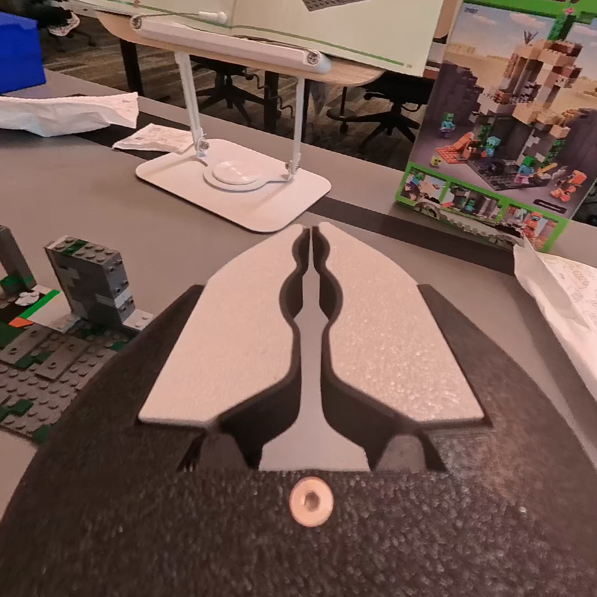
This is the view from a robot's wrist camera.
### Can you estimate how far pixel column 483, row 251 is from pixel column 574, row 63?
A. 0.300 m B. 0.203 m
B. 0.203 m

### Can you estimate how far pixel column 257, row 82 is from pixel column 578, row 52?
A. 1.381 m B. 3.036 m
B. 3.036 m

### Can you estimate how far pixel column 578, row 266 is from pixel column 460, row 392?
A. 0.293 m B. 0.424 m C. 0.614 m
B. 0.424 m

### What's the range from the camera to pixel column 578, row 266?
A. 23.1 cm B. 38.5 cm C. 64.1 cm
B. 38.5 cm

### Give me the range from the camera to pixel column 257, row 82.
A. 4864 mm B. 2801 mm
B. 2801 mm

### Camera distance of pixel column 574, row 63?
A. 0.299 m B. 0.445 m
A. 0.299 m

